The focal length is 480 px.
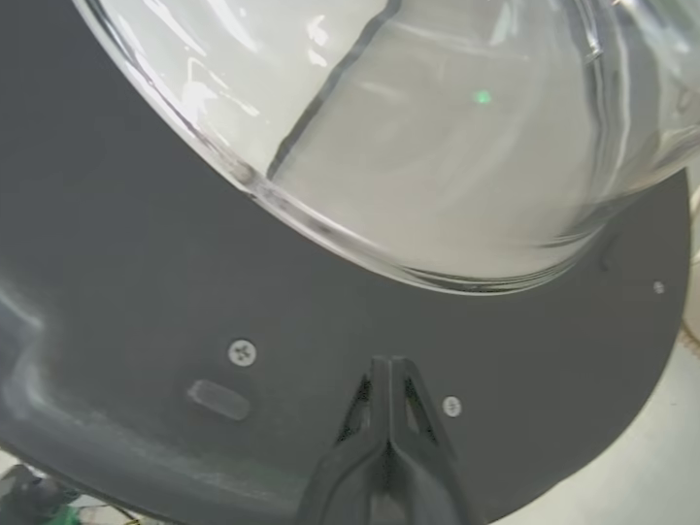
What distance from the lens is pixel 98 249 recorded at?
0.375 ft

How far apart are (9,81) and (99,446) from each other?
8.6cm

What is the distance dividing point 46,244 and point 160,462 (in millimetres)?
56

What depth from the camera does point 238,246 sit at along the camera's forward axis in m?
0.129

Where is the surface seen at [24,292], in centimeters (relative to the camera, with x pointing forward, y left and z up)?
(10.6, 7.1, -0.7)

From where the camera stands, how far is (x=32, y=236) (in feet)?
0.359

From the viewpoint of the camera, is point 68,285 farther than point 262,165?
No

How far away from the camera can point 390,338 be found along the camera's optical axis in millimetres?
138

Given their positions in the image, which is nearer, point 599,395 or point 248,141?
point 248,141

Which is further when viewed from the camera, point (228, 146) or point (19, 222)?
point (228, 146)

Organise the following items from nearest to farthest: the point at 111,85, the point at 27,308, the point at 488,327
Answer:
the point at 27,308
the point at 111,85
the point at 488,327

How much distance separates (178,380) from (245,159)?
0.062 m

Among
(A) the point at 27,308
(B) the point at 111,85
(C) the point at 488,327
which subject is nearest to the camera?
(A) the point at 27,308

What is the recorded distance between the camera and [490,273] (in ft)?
0.524

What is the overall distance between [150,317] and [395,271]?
0.070 meters

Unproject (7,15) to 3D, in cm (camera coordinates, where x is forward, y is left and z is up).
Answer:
(11.8, 8.1, 5.9)

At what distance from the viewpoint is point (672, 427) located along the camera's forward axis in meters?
0.473

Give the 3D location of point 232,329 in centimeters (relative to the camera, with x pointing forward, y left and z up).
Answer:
(12.1, 3.0, -1.7)

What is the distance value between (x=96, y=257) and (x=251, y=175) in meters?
0.045

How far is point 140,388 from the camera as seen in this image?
0.109 m

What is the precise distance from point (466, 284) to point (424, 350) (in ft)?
0.093

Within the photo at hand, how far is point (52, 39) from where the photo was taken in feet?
0.398

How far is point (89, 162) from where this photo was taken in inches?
4.67
